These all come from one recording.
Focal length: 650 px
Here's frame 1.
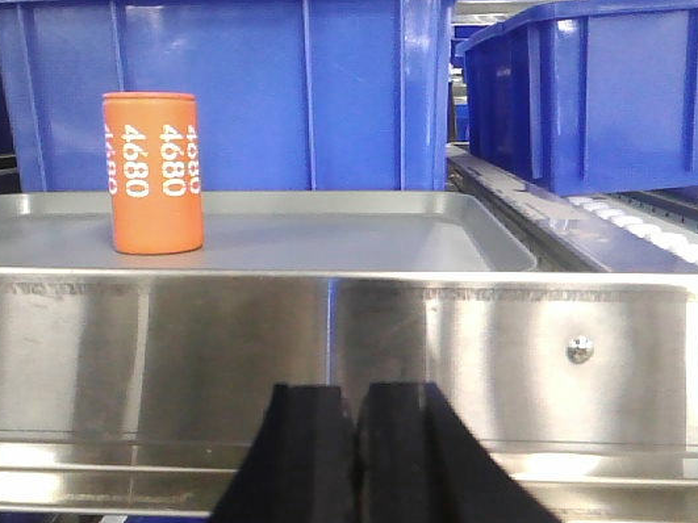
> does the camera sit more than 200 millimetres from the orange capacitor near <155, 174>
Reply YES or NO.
YES
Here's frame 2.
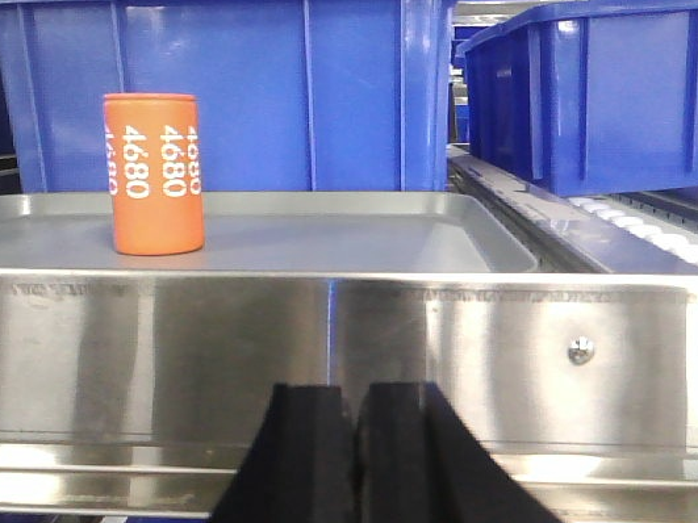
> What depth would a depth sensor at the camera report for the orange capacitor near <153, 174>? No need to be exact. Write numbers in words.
three hundred twenty-six millimetres
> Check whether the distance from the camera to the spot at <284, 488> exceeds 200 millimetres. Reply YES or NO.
NO
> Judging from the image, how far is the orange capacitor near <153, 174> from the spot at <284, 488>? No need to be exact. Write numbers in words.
two hundred sixty-nine millimetres
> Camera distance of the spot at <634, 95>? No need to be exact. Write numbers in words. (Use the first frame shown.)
five hundred eighty-nine millimetres
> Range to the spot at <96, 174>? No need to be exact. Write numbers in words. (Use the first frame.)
four hundred ninety millimetres
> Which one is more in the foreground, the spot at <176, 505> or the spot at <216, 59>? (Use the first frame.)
the spot at <176, 505>
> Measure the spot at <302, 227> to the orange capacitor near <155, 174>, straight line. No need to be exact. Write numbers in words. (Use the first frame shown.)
one hundred nineteen millimetres
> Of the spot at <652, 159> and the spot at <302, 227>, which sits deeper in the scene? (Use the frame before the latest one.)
the spot at <652, 159>
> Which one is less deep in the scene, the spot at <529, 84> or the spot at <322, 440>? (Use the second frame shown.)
the spot at <322, 440>
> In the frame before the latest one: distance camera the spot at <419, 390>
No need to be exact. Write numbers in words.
one hundred twelve millimetres
